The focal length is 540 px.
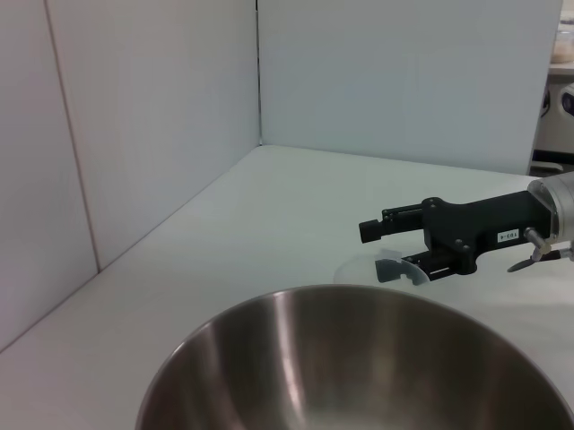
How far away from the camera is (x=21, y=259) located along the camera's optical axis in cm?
46.3

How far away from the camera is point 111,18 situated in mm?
511

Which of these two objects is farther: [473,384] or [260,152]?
[260,152]

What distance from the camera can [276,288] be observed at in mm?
529

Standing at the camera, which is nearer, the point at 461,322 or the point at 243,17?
the point at 461,322

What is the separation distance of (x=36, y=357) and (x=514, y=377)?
1.186 feet

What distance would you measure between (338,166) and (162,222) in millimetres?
277

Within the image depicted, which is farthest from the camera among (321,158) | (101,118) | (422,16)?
(321,158)

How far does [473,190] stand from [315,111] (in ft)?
0.86

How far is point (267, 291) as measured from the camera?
52.5 centimetres

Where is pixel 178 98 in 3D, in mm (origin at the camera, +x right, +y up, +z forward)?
(-119, 139, 636)

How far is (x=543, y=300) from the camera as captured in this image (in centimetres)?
50.5

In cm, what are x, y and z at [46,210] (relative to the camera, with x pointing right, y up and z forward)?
(-20.4, 0.6, 47.8)

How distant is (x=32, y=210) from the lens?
0.47m

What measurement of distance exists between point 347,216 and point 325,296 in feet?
0.92

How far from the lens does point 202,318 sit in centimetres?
49.2

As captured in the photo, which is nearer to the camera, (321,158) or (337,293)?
(337,293)

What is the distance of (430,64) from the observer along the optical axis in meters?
0.74

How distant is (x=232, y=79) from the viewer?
2.481ft

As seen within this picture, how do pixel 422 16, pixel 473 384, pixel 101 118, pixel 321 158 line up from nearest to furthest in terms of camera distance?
pixel 473 384, pixel 101 118, pixel 422 16, pixel 321 158

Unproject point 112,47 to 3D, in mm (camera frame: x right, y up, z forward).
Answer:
(-159, 160, 520)

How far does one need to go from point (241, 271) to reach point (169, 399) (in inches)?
9.94

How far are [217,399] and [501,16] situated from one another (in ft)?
1.93
